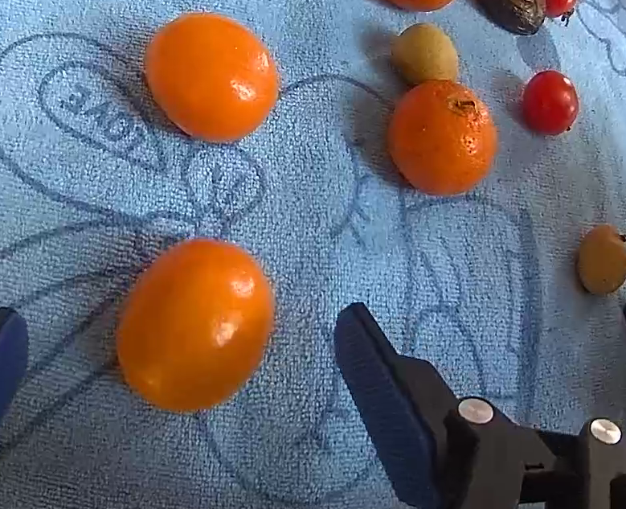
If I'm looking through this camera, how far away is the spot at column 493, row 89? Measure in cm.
19.9 cm
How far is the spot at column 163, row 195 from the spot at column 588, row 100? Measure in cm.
21.7 cm
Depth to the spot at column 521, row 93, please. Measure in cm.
20.5 cm
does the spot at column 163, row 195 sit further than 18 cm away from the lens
no
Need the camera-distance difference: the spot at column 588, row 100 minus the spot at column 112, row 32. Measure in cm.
7.4 cm
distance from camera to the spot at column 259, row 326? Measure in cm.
12.0 cm
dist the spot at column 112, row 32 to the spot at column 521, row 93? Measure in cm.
17.6 cm
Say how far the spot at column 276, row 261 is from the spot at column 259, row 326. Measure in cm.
3.2 cm
